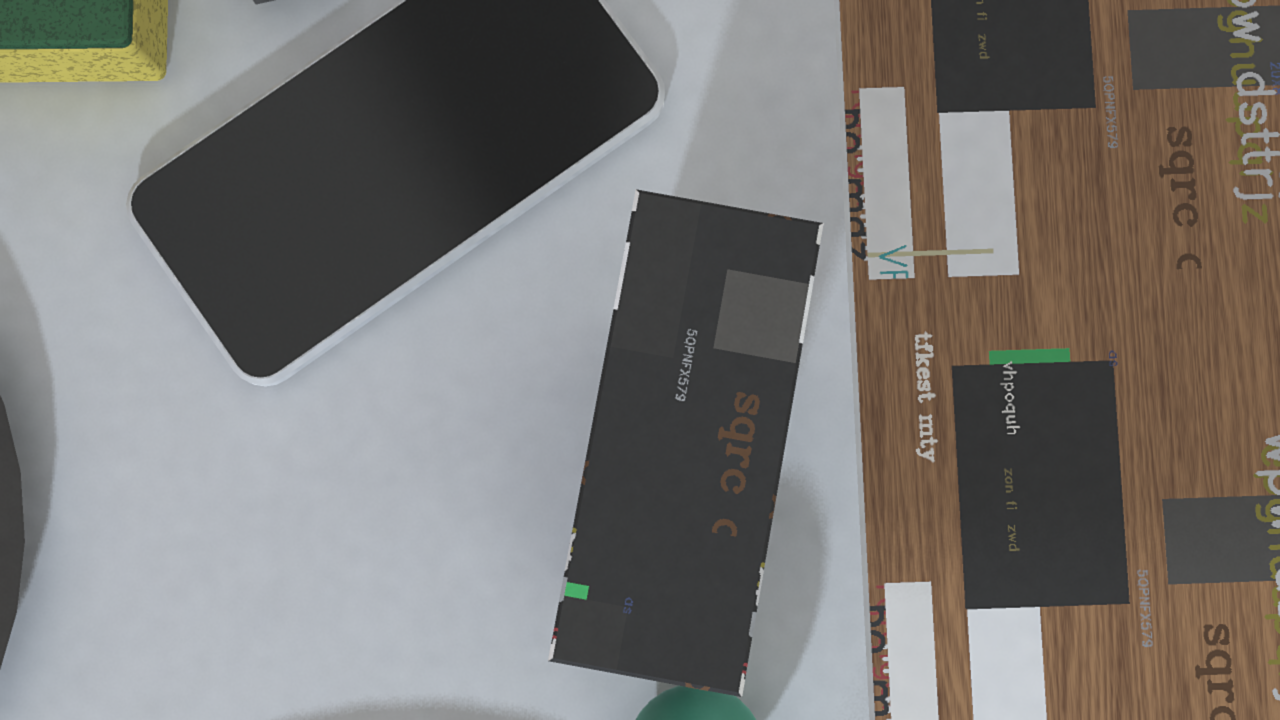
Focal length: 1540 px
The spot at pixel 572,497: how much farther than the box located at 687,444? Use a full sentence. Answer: The depth of the spot at pixel 572,497 minus the depth of the box located at 687,444 comes out to 176 millimetres.
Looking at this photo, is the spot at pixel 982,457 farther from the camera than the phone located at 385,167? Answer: Yes.
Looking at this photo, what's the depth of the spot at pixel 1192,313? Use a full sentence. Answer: The distance between the lens and the spot at pixel 1192,313 is 1177 millimetres.
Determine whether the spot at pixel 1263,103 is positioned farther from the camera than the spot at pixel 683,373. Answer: Yes.
